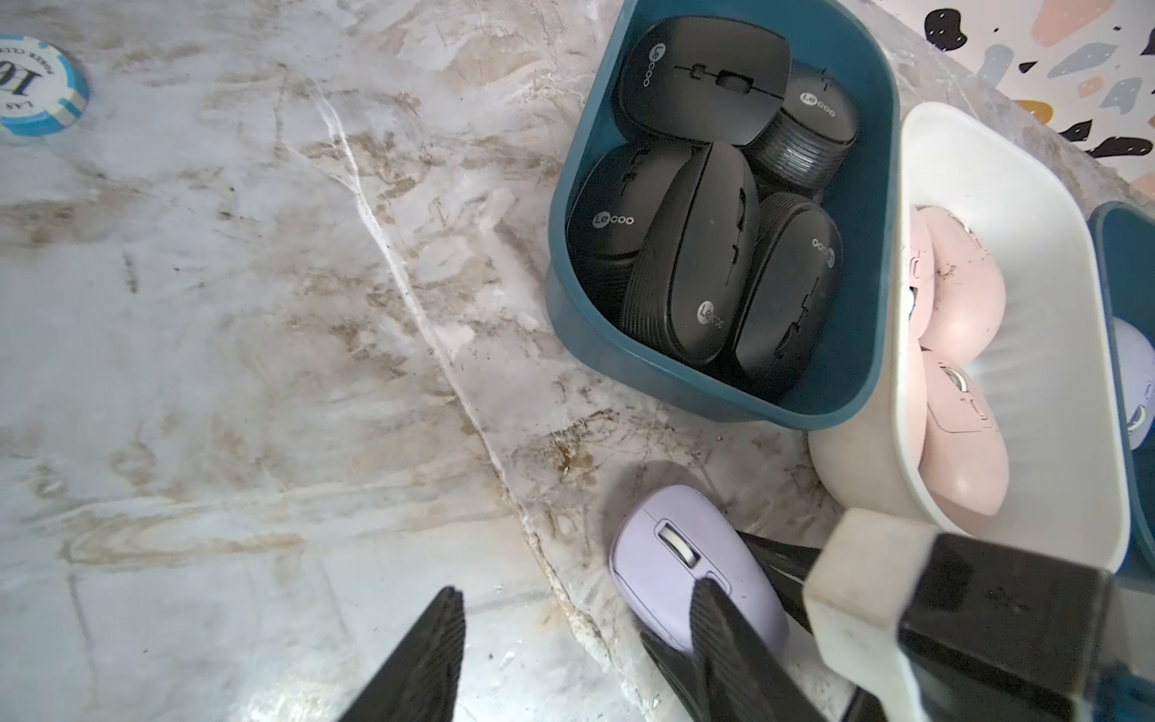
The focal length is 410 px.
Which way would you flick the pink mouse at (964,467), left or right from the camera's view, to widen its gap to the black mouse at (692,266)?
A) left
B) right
B
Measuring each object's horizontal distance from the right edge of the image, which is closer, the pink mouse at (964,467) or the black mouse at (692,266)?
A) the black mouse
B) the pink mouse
B
